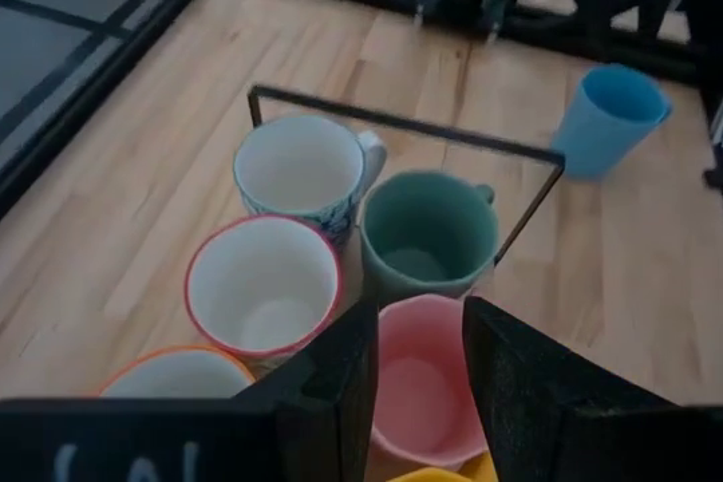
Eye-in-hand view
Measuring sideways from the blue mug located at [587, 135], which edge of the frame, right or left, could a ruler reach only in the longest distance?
left
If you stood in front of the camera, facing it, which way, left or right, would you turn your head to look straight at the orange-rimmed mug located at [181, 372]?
right
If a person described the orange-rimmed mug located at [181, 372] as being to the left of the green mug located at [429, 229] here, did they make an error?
no
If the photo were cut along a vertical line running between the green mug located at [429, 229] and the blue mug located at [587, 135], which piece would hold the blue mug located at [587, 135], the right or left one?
right
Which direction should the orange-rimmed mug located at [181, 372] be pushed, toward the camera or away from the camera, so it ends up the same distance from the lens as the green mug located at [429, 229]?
away from the camera
